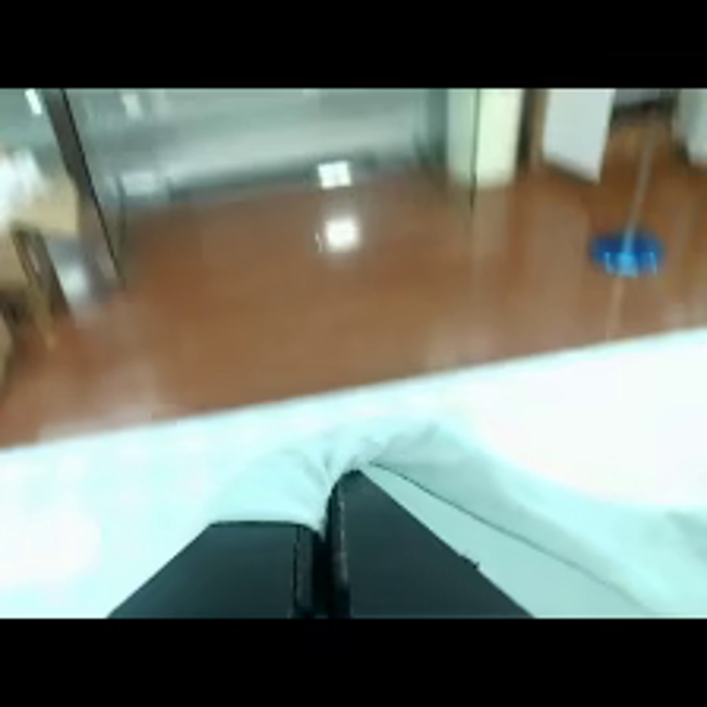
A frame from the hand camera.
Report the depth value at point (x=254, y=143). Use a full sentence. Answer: The distance from the camera to point (x=254, y=143) is 2.29 meters.
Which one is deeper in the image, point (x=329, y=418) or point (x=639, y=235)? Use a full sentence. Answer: Of the two, point (x=639, y=235) and point (x=329, y=418), the farther is point (x=639, y=235).
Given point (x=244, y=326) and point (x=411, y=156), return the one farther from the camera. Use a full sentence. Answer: From the camera's viewpoint, the farther of point (x=244, y=326) and point (x=411, y=156) is point (x=411, y=156).
